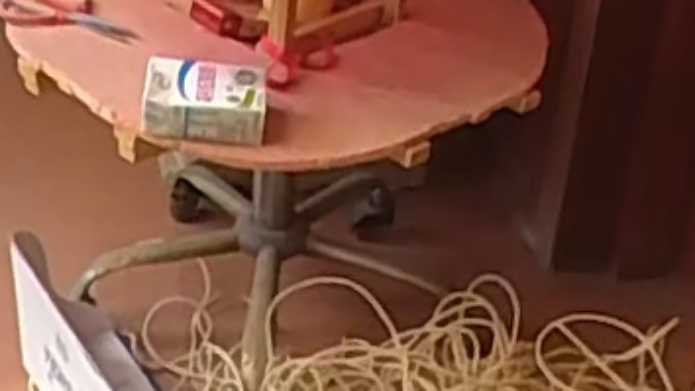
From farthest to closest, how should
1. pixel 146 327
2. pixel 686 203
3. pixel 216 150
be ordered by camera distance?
pixel 686 203 → pixel 146 327 → pixel 216 150

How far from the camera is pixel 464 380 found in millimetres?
1131

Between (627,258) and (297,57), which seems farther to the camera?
(627,258)

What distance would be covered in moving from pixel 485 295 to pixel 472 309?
0.021 m

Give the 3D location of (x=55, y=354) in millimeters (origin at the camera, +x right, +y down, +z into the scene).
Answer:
(-292, 159, 1134)

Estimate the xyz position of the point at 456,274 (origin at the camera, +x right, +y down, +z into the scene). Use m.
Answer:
(0.152, 0.109, 1.615)

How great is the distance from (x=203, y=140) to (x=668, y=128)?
0.647 meters

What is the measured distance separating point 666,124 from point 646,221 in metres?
0.141

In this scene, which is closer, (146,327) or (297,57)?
(297,57)

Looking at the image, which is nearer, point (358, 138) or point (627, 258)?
point (358, 138)

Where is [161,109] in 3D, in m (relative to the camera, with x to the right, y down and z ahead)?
(-0.156, -0.073, 0.954)

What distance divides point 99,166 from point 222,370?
462 mm

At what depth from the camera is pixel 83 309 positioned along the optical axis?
4.276ft

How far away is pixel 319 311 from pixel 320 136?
1.356ft

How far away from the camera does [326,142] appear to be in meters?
0.967

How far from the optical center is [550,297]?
5.106ft

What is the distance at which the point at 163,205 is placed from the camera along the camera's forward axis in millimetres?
1601

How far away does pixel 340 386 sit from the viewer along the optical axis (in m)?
1.199

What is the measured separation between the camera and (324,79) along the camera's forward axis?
3.401 ft

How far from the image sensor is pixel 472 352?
1.221m

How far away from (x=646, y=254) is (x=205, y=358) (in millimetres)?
598

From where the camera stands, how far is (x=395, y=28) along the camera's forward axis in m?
1.154

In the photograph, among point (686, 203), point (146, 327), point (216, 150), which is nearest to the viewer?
point (216, 150)
